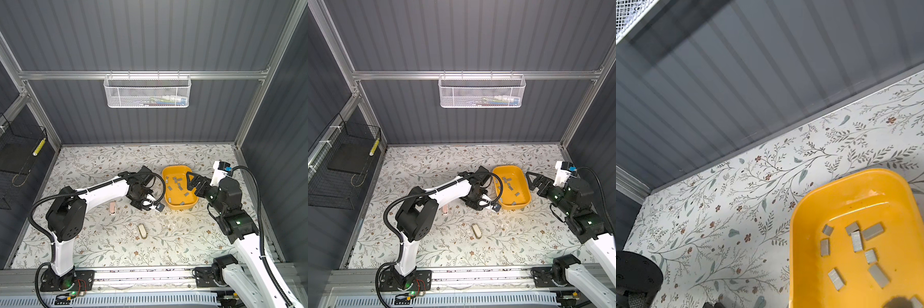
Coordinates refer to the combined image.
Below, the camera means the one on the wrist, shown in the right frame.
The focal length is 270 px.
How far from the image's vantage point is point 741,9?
1.638ft

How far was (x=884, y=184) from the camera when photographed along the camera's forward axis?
359 mm

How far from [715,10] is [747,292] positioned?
47.3 cm

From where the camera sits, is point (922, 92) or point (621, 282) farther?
point (922, 92)

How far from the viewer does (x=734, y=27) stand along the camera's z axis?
52.4 cm

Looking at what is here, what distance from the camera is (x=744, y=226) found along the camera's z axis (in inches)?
21.16

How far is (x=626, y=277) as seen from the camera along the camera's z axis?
0.725 ft

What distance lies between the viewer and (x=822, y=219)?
41.7 cm

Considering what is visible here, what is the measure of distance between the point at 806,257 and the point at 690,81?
1.478 feet

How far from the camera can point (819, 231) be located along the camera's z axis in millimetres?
415

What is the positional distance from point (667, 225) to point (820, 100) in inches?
19.79

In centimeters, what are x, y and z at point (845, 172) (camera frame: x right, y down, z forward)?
(13.0, 3.2, 46.5)

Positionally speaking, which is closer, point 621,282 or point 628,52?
point 621,282

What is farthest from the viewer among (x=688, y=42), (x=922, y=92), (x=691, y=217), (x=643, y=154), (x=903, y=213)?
(x=643, y=154)

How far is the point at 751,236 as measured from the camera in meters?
0.51

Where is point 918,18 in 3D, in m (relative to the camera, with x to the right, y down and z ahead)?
(0.253, -0.216, 0.481)

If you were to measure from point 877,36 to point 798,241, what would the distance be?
37.9 cm
